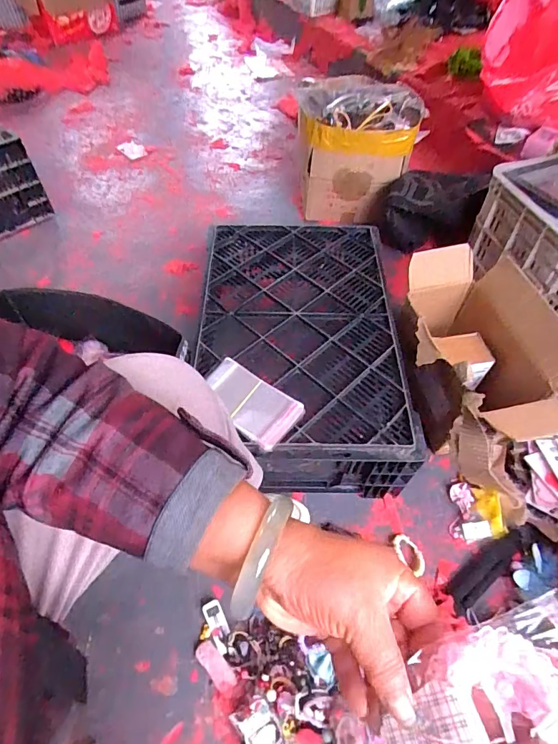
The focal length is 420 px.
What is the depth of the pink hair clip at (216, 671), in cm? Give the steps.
Edge pixels: (199, 644), (232, 692)
Physical size ≈ 8.7 cm
Size in pixels = √((232 - 199)² + (692 - 644)²) = 58 px
Distance = focal length · physical size / size in pixels = 420 · 8.7 / 58 = 63.0 cm
